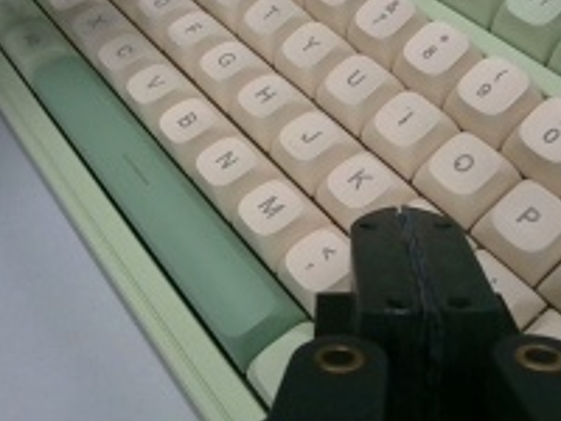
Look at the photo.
### Estimate how far from the lens point (197, 341) is. [millimeters]
approximately 135 mm

### Estimate how far from the lens point (26, 304) is. [millimeters]
approximately 181 mm

### From the viewpoint of this shot, is the keyboard at (427, 94) under 60 mm away? Write 1 for yes and 0 for no.
0

### Does point (242, 57) lie beyond 90 mm of the camera? Write 1 for yes and 0 for no.
1

